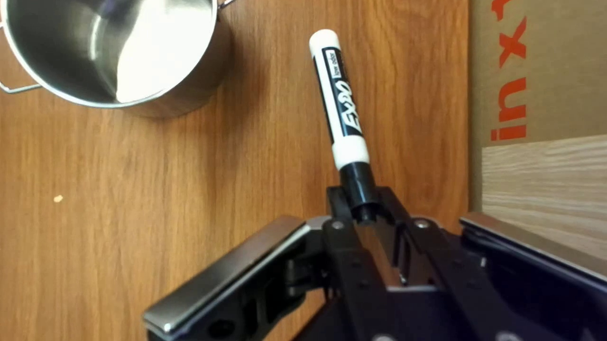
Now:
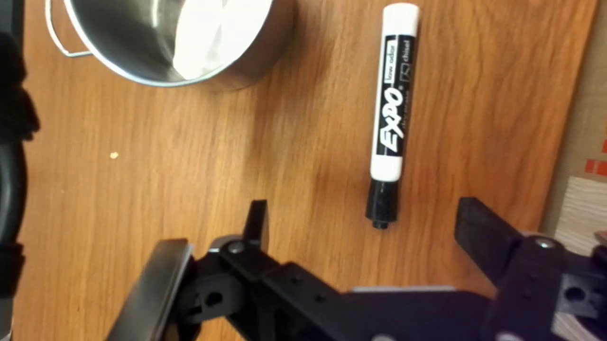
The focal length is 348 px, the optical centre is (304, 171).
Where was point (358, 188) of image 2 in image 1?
[312, 188]
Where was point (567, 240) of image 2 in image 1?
[491, 200]
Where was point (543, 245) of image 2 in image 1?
on the gripper
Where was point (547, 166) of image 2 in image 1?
[463, 143]
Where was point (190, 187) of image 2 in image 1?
[146, 217]
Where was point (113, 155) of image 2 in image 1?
[57, 199]
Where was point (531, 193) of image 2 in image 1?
[456, 167]
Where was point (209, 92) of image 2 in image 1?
[157, 119]
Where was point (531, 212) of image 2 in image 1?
[460, 184]
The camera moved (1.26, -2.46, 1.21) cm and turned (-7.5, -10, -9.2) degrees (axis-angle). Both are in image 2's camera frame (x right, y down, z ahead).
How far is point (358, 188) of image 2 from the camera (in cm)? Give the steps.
Match in image 1: (312, 188)
Lens distortion: small
Corrected for the turn = (312, 188) rotated by (7.5, 10, 9.2) degrees = (374, 148)
Shift in y = 148 − 188 = -40 px
Pixels from centre = 148 − 171 = -23 px
Depth = (focal length × move down − pixels from centre × move ahead) ÷ shift = (348 × (-2.46) − (-23) × 1.21) ÷ (-40) = (-856.08 − (-27.83)) ÷ (-40) = -828.25 ÷ (-40) = 20.7 cm
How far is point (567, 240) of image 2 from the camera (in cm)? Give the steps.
Match in image 1: (491, 200)
Lens distortion: small
Corrected for the turn = (491, 200) rotated by (7.5, 10, 9.2) degrees = (572, 193)
Shift in y = 193 − 240 = -47 px
Pixels from centre = 193 − 171 = 22 px
Depth = (focal length × move down − pixels from centre × move ahead) ÷ shift = (348 × (-2.46) − 22 × 1.21) ÷ (-47) = (-856.08 − 26.62) ÷ (-47) = -882.7 ÷ (-47) = 18.8 cm
